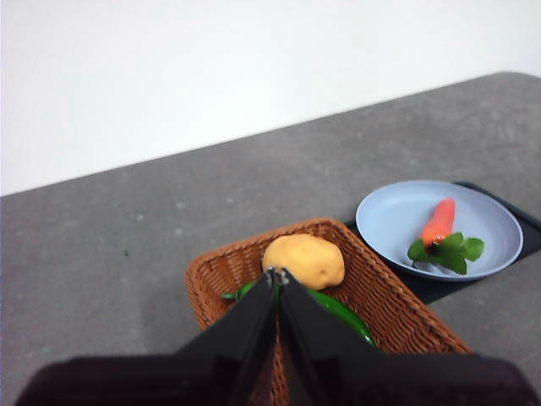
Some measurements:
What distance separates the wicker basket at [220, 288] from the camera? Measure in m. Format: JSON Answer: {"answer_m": 0.435}
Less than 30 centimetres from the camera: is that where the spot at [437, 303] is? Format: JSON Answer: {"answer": false}
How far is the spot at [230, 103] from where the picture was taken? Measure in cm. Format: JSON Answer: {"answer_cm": 77.5}
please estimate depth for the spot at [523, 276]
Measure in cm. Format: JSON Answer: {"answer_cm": 45.4}
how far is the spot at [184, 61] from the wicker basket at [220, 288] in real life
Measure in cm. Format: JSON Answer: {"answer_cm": 45.4}
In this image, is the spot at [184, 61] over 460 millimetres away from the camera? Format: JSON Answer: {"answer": true}
